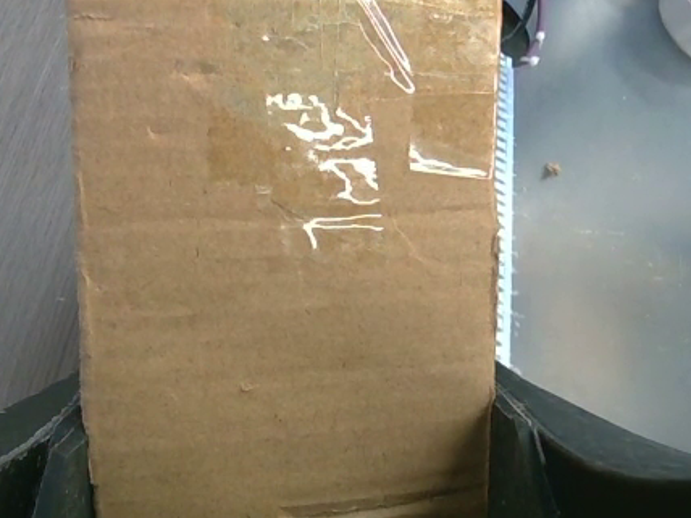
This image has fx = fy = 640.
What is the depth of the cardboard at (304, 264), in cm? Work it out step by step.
Actual span ~ 6.0 cm
Edges: (79, 264), (494, 264)
Span in the image = 494 - 79 = 415 px
Depth = focal length * actual span / span in the image = 640 * 6.0 / 415 = 9.3 cm
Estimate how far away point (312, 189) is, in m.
0.090
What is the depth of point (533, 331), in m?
0.480
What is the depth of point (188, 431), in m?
0.090
